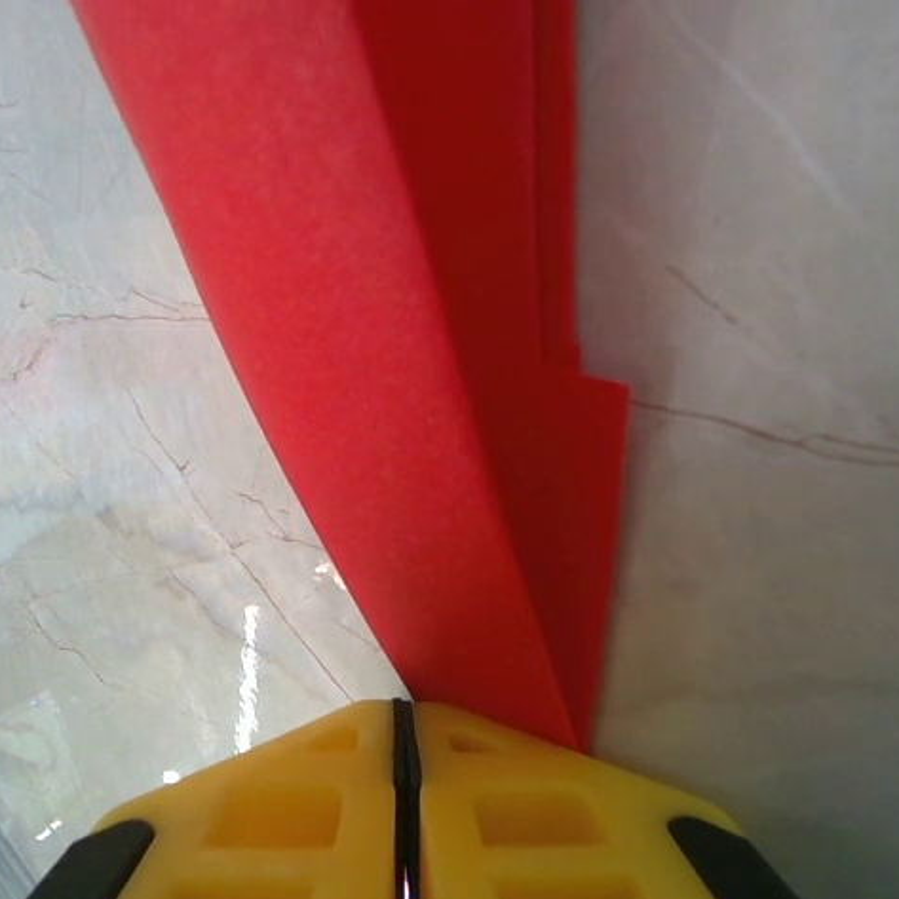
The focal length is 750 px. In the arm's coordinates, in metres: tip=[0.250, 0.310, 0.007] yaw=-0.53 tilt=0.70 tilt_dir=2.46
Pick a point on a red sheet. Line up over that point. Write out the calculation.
Red sheet: at (358, 160)
Going straight down, the gripper lands at: (420, 731)
Offset right in the image: about 0.003 m
Offset up in the image: about 0.067 m
Image right, in the arm's axes = (cos(yaw), sin(yaw)) = (cos(-0.53), sin(-0.53)) = (0.863, -0.506)
Image up, in the arm's axes = (-sin(yaw), cos(yaw)) = (0.506, 0.863)
Move = offset right * image right + offset up * image up = 0.003 * (0.863, -0.506) + 0.067 * (0.506, 0.863) = (0.036, 0.056) m
Target = tip + move = (0.250, 0.310) + (0.036, 0.056) = (0.286, 0.366) m
Distance to move = sqrt(0.036^2 + 0.056^2) = 0.067 m
Lined up already (within 0.02 m)? 0.067 >= 0.02, so no
